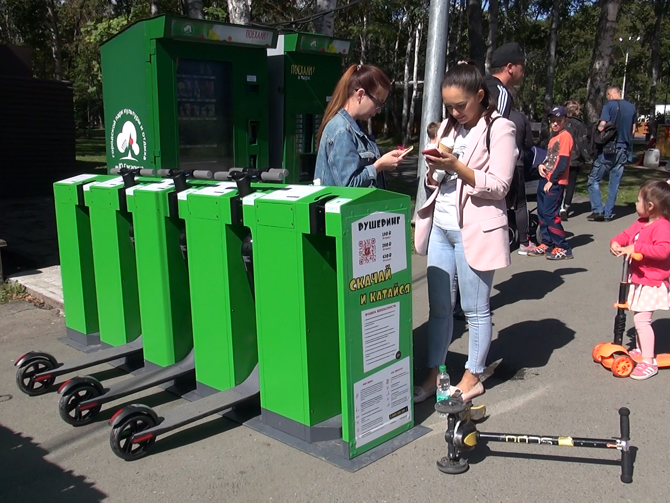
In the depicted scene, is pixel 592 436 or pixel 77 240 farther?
pixel 77 240

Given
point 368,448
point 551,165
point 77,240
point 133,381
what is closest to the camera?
point 368,448

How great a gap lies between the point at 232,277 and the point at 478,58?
35.0ft

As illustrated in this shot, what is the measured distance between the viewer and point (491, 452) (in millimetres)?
3295

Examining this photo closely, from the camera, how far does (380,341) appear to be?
10.8ft

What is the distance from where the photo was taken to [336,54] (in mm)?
7375

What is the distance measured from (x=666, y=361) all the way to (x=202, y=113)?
4731 mm

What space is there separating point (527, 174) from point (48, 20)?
25.9 metres

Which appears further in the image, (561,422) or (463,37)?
(463,37)

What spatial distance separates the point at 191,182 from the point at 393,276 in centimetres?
154

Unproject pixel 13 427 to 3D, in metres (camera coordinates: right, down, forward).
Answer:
(-1.91, 1.04, 3.80)

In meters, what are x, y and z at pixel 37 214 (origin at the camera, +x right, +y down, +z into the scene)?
(-5.20, -0.64, 11.21)

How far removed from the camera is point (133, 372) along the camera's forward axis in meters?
4.55

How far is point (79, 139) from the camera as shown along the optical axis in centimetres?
3788

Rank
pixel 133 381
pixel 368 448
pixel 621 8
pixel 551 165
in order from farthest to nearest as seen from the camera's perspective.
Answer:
1. pixel 621 8
2. pixel 551 165
3. pixel 133 381
4. pixel 368 448

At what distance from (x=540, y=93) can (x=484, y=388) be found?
227ft

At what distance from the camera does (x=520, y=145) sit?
19.3 feet

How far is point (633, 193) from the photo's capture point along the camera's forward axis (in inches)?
524

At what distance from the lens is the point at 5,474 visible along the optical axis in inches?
129

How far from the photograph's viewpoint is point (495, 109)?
3.72 metres

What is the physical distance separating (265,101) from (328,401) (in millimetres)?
4344

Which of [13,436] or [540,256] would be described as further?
[540,256]

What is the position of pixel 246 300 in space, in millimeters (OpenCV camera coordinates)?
(-514, 283, 3737)
